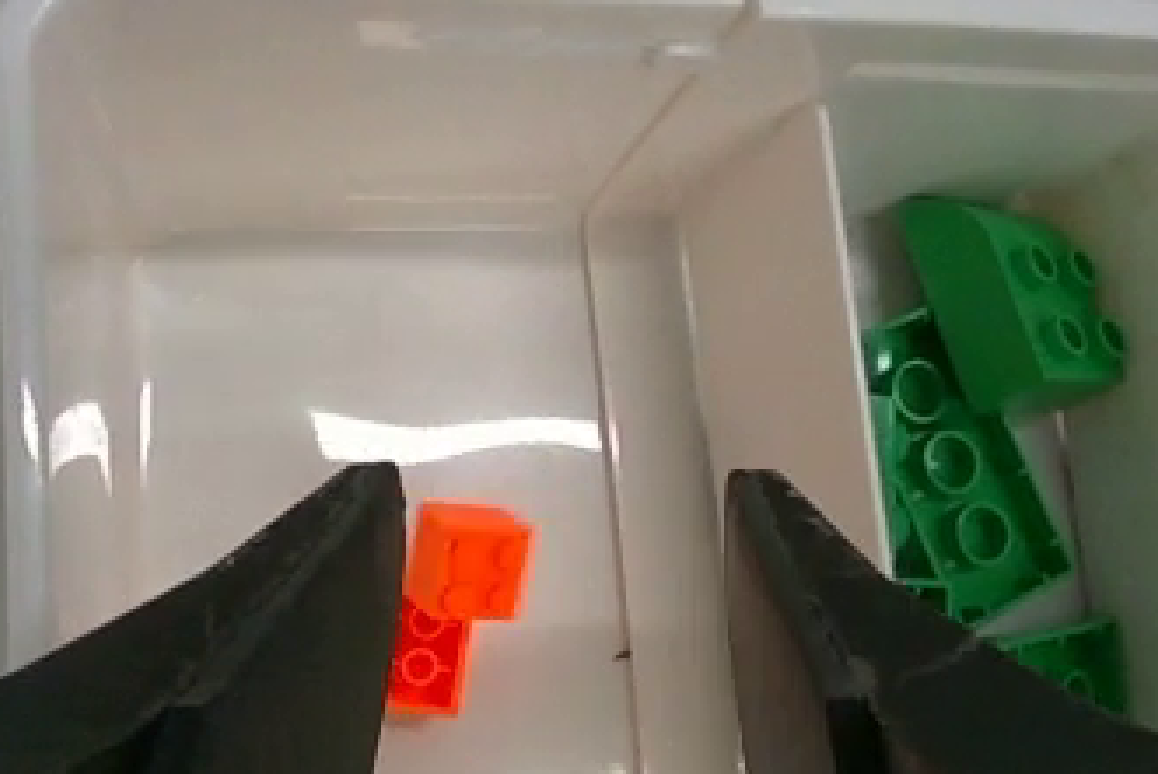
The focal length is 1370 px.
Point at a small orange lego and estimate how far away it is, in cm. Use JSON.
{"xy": [474, 548], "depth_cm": 24.5}
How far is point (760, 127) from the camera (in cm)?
24.0
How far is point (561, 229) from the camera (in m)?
0.28
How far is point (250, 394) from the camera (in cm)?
25.4
